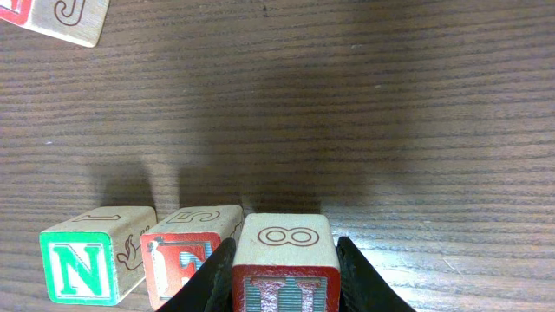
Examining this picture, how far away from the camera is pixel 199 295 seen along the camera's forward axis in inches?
2.49

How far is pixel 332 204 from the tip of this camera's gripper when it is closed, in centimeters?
3.5

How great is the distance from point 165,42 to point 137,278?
0.098 meters

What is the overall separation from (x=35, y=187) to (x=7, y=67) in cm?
5.7

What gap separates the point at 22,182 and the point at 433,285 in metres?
0.197

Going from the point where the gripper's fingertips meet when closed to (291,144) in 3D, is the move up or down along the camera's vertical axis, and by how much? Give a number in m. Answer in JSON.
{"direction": "up", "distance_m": 0.039}

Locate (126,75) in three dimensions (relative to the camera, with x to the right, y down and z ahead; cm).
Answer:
(-6.7, -3.5, 12.2)

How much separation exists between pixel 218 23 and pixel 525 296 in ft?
0.548

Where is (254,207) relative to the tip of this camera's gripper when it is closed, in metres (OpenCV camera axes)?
(-0.010, -0.011, 0.028)

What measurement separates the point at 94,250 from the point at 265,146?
7.4 centimetres

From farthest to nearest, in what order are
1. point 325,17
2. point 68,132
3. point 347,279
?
point 68,132 > point 325,17 > point 347,279

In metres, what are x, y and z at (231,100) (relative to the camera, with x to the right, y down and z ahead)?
(-0.020, -0.023, 0.118)

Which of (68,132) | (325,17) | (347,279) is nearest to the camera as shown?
(347,279)

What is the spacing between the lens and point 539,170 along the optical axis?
106 millimetres

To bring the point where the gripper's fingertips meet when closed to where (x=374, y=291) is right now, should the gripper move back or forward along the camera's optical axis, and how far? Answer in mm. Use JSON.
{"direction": "back", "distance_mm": 33}

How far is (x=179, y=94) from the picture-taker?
12.0 centimetres

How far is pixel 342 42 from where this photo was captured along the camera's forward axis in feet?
0.358

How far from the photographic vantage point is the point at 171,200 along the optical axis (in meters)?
0.127

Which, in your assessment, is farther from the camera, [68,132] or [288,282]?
[68,132]

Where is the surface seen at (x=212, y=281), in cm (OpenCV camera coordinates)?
(-1.7, 3.1, 7.0)

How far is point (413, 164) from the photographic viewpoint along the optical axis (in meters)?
0.112

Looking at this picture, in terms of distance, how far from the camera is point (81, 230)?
10.3cm

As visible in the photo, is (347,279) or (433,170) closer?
(347,279)

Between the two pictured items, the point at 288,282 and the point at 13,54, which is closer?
the point at 288,282

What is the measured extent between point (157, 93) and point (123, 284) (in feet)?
0.255

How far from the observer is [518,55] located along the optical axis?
10.2 cm

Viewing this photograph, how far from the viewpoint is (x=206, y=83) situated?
11.8 cm
